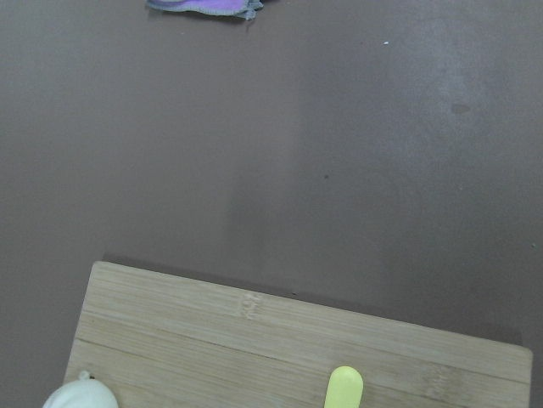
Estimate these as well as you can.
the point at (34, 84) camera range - 41.4 centimetres
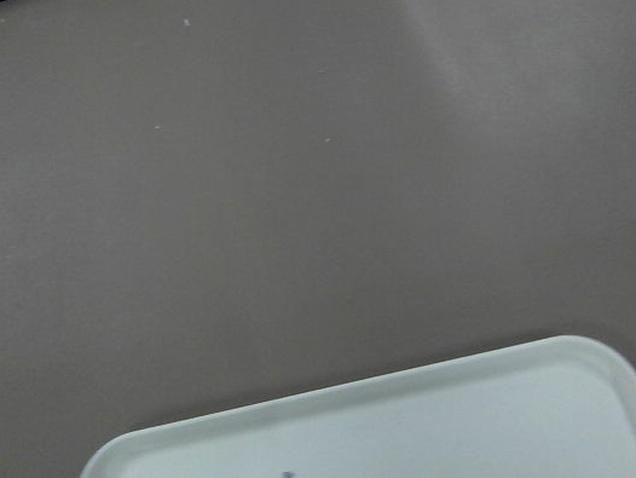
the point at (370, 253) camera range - 34.6 centimetres
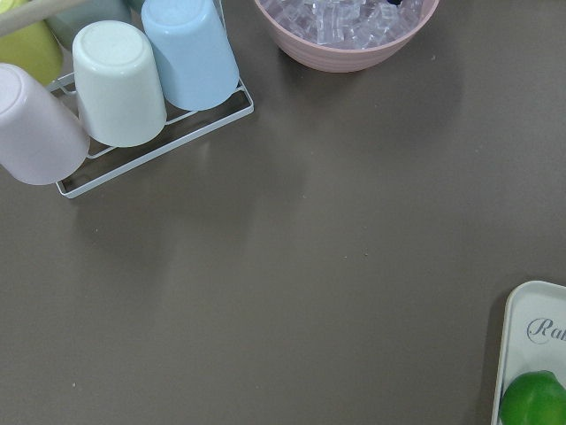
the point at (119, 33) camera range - 31.6 centimetres
